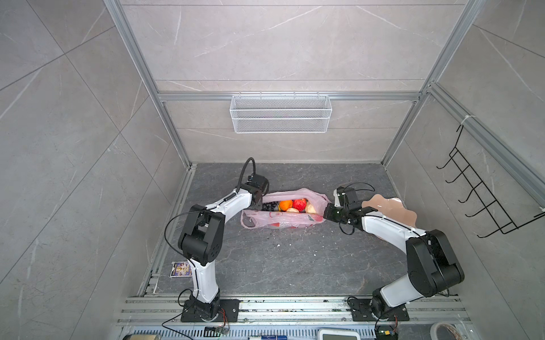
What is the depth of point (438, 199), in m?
0.87
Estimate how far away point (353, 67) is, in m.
0.86
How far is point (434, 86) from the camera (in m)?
0.87
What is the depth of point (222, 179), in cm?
116.1
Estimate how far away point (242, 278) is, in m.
0.82
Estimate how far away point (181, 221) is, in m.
0.99
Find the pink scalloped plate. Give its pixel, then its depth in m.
(394, 207), 0.994 m
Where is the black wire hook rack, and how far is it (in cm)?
(469, 173), 73.9 cm
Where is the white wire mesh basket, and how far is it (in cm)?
(244, 119), 100.7 cm
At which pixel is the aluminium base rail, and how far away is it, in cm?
(254, 312), 76.0 cm
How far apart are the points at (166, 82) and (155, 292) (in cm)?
87.1
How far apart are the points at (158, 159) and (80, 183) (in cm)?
42.5
